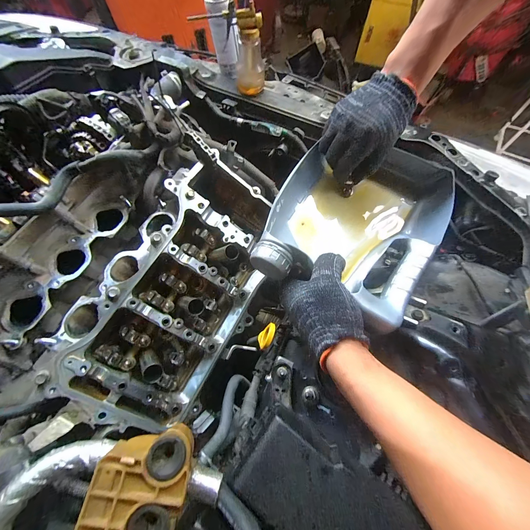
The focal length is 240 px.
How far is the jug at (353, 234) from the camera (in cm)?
34.5
